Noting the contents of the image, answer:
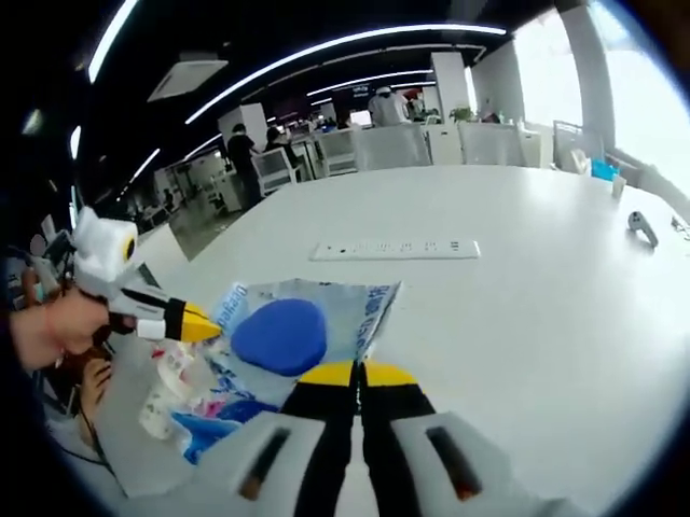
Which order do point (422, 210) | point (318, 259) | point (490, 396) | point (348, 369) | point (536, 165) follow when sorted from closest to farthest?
point (348, 369) < point (490, 396) < point (318, 259) < point (422, 210) < point (536, 165)

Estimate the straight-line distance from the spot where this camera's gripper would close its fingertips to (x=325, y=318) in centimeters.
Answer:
5.7

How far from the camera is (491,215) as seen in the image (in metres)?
0.412

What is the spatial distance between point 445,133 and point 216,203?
14.305 feet

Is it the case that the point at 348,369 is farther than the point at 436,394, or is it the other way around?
the point at 436,394

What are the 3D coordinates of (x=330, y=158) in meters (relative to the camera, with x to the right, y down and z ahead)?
(-0.271, -1.163, 2.361)

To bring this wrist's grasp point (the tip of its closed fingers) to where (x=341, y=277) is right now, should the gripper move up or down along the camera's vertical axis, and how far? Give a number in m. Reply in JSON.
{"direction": "up", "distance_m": 0.031}

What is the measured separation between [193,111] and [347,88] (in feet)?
12.107

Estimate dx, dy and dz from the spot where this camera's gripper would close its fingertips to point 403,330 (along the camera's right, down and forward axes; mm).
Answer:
(46, 24, 123)

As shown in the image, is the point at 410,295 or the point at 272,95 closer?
the point at 410,295

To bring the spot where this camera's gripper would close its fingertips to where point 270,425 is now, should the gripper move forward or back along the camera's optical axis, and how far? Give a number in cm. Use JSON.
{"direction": "back", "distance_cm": 7.5}

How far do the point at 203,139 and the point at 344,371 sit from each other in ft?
21.723

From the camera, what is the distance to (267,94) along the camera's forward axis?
4.238 m

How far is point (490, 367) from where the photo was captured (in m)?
0.182

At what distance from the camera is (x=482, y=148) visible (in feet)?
3.458

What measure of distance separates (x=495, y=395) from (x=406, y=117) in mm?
2653

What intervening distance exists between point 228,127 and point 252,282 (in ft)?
20.488

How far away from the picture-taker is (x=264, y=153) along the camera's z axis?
229.5 cm

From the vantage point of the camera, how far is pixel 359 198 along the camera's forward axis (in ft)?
2.070

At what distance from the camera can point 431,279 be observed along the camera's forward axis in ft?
1.009

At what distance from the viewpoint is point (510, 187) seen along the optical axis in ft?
1.691

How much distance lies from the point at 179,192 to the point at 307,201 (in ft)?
19.002

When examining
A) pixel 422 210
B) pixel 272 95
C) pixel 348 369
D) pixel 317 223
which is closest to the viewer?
pixel 348 369

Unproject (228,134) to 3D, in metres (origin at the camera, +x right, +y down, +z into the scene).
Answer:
(-3.311, -3.350, 4.553)

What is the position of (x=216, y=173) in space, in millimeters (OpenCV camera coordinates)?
(-3477, -2213, 4610)

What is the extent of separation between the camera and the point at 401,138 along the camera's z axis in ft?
3.951

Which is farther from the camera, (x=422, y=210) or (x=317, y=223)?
(x=317, y=223)
